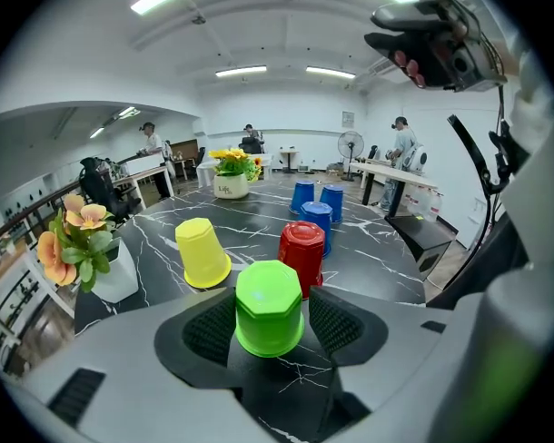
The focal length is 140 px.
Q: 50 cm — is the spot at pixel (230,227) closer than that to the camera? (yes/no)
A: yes
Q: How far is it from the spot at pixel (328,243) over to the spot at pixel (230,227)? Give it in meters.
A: Looks like 0.209 m.
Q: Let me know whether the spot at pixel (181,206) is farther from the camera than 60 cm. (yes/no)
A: no
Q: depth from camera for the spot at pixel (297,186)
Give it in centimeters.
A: Estimated at 34.6 cm.
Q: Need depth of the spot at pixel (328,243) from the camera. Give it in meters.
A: Maybe 0.223 m.
